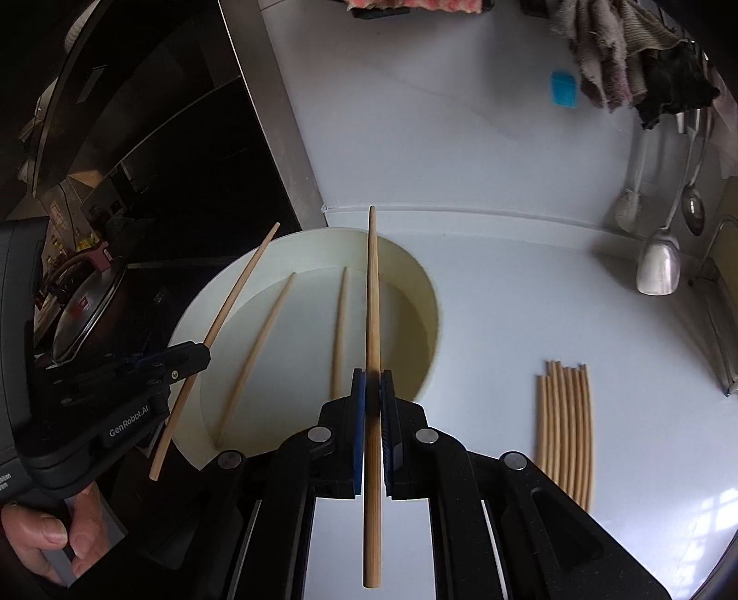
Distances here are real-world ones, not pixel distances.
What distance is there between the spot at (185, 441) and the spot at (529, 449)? About 29.8 cm
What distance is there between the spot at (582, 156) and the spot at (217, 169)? About 49.6 cm
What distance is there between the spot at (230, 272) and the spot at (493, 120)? About 37.5 cm
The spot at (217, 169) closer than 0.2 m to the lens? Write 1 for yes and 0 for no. 0
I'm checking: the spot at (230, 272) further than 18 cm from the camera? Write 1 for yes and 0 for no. 1
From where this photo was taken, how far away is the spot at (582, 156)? About 24.4 cm
